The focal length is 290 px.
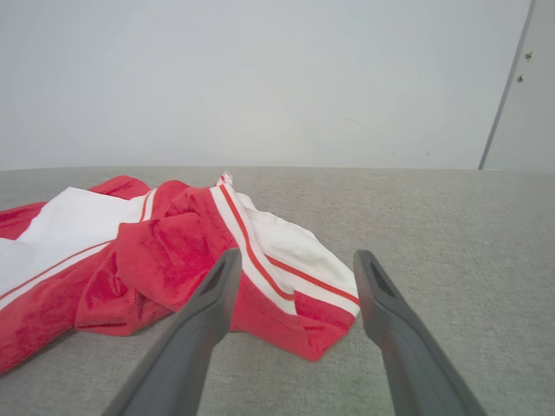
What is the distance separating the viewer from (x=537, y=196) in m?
0.296

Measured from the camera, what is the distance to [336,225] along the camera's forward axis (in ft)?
0.862

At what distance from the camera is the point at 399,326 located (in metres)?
0.072

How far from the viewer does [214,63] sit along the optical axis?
0.495 m

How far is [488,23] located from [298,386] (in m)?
0.556

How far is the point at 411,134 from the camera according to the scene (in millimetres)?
514

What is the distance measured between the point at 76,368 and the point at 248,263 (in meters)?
0.129

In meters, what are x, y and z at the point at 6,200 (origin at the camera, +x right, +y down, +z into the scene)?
(-0.364, -0.010, 0.390)

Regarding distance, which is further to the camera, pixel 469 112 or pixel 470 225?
pixel 469 112

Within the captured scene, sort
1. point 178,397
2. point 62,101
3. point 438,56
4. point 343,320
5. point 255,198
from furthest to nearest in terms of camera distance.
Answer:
1. point 62,101
2. point 438,56
3. point 255,198
4. point 343,320
5. point 178,397

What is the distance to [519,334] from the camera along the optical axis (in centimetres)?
16.2

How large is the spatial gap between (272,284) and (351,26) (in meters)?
0.450

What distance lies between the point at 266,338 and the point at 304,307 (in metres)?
0.029

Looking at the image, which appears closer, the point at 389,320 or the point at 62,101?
the point at 389,320

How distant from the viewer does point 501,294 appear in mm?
187

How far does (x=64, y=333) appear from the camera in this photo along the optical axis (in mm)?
197

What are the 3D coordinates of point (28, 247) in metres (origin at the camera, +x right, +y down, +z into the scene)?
(-0.204, 0.032, 0.239)

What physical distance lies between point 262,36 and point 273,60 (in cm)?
4.0

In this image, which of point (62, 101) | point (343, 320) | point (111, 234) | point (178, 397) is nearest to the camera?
point (178, 397)

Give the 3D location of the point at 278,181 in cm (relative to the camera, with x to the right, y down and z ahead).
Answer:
(0.2, -3.2, 35.1)

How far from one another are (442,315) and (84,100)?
0.670m

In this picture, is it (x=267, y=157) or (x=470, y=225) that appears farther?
(x=267, y=157)

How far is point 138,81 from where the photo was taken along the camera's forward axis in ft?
1.729
